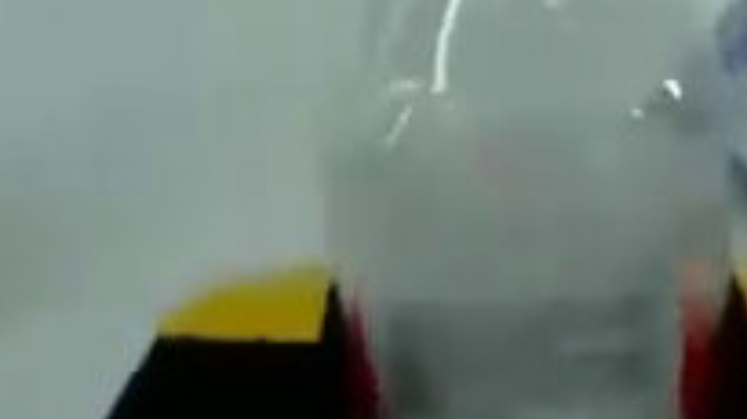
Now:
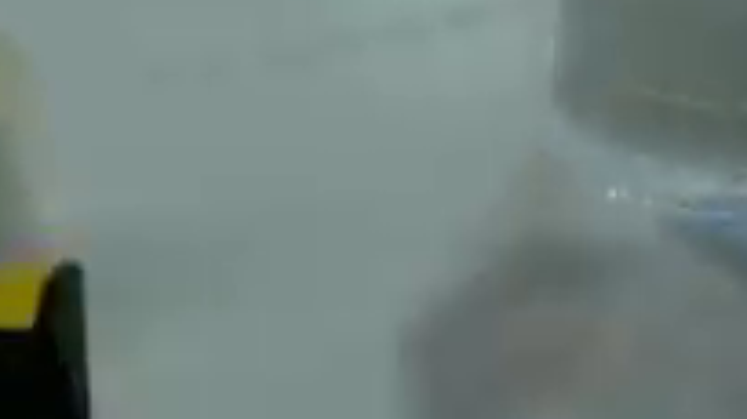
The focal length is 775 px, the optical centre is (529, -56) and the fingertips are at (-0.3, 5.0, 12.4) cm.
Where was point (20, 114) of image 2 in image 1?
out of view
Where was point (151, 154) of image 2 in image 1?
[51, 44]
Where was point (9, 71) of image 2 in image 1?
out of view
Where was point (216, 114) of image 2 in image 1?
out of view
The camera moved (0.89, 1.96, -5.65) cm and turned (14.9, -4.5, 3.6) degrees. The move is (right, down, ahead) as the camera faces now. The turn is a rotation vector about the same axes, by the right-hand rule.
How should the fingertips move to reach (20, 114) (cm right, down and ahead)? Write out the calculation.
Same point in image 1: out of view, so can't triangulate
Depth by eye ≈ 19.0 cm
Right of the camera ≈ -15.1 cm
Down from the camera ≈ 5.1 cm
Offset = (right, down, depth) − fingertips = (-15.1, 5.1, 19.0) − (-0.3, 5.0, 12.4) = (-14.8, 0.1, 6.6) cm
Would the fingertips close on that exact spot? no
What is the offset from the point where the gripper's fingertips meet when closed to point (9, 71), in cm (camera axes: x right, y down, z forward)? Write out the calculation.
Same point in image 1: out of view, so can't triangulate
Depth by eye ≈ 19.9 cm
Right of the camera ≈ -16.2 cm
Down from the camera ≈ 4.0 cm
Offset = (right, down, depth) − fingertips = (-16.2, 4.0, 19.9) − (-0.3, 5.0, 12.4) = (-15.9, -1.0, 7.5) cm
Would the fingertips close on that exact spot? no
